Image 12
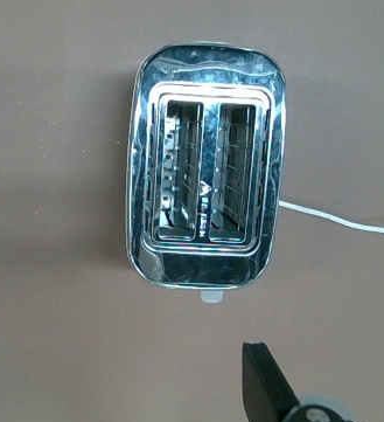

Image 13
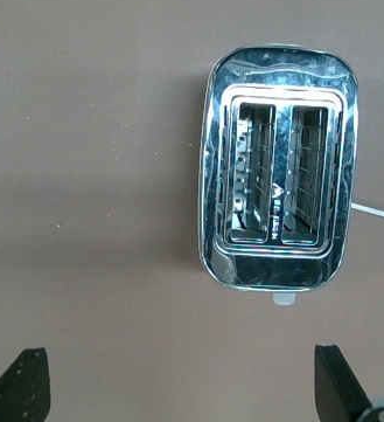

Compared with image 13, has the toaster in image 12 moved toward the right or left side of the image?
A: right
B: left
B
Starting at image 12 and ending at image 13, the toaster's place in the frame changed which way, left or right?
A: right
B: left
A
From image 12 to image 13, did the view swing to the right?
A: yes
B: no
B
